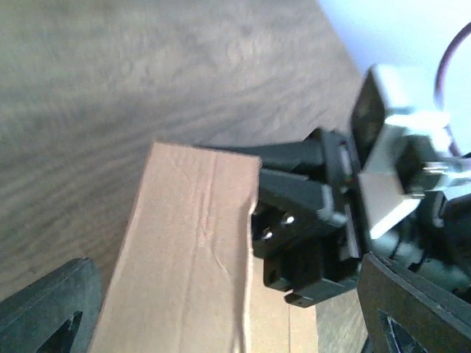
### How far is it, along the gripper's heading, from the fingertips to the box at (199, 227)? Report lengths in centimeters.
4.9 cm.

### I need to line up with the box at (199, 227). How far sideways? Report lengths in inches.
Left 0.5 in.

